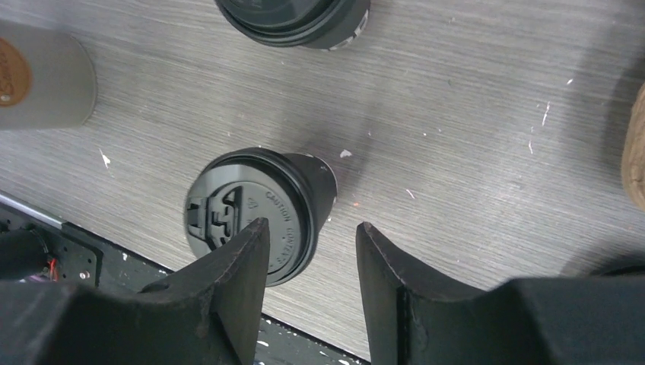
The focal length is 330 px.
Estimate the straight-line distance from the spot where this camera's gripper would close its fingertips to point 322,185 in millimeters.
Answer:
92

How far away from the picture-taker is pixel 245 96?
0.307m

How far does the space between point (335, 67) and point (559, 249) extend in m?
0.230

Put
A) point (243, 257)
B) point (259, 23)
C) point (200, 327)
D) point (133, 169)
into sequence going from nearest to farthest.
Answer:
point (200, 327) < point (243, 257) < point (259, 23) < point (133, 169)

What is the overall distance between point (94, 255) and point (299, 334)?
270 mm

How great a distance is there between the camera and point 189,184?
1.137ft

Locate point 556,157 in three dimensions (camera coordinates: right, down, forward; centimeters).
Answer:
(17.7, -2.1, 24.3)

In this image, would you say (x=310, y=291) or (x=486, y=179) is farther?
(x=310, y=291)

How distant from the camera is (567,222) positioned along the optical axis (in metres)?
0.250

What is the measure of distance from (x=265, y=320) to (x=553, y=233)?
0.281 m

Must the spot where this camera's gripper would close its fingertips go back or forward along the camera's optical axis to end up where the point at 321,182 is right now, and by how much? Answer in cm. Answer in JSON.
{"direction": "forward", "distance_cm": 8.9}

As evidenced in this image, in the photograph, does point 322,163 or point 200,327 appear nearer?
point 200,327

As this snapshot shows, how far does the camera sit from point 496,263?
0.271 m

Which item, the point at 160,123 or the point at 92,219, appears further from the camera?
the point at 92,219

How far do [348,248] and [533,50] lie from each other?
213 millimetres

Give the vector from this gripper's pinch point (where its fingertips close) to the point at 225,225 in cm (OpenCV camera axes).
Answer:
(-5.3, 0.6, 5.0)

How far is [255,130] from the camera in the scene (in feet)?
1.020

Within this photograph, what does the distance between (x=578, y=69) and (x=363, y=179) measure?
17.3 centimetres

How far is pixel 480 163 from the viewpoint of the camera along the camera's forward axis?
0.259 m

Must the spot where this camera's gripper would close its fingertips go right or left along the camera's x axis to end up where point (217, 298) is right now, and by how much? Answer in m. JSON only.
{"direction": "left", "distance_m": 0.019}

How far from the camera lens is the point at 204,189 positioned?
19.5 centimetres

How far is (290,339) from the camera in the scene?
1.145 ft

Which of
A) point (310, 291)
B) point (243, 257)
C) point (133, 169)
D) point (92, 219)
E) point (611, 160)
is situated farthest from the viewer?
point (92, 219)

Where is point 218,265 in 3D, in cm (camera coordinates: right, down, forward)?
(-2.8, 2.2, 9.1)

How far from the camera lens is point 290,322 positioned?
0.344m

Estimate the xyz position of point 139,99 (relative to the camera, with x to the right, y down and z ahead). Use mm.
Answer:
(-188, -91, 343)

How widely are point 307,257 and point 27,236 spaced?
0.411 metres
